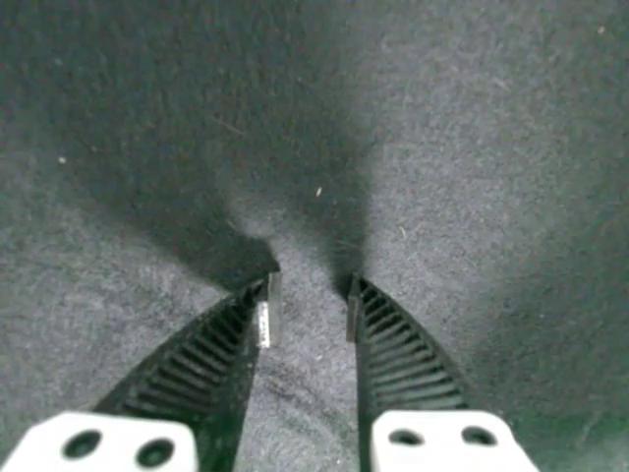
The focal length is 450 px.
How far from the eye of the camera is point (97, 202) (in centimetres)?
11.1

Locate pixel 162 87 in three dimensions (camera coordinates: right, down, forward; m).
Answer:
(-0.033, -0.033, 0.104)

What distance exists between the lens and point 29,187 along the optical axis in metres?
0.109

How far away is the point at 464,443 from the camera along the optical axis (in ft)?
0.241

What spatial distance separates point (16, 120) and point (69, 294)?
45mm

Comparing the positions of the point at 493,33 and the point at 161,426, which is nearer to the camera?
the point at 161,426

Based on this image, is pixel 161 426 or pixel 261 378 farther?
pixel 261 378

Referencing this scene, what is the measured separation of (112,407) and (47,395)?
5.9cm

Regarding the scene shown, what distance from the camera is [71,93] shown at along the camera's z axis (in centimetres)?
10.3

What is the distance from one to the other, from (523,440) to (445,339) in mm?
47

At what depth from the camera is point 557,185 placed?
0.118 metres

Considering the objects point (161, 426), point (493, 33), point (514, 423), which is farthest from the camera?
point (514, 423)

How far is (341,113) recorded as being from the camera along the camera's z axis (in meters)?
0.108

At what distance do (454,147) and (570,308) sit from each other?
6.1 centimetres

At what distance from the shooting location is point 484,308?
128 mm

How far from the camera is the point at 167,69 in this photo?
0.103 meters

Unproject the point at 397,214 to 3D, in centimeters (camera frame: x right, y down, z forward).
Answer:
(2.4, -0.4, 11.7)

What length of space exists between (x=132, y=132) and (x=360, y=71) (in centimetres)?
5.6

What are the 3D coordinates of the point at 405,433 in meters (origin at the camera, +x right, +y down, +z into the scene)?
(0.017, 0.034, 0.076)

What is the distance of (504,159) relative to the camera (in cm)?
11.4

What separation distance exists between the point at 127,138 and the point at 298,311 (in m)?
0.062

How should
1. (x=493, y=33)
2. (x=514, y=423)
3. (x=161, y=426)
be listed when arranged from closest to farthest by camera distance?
1. (x=161, y=426)
2. (x=493, y=33)
3. (x=514, y=423)

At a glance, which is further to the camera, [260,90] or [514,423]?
[514,423]
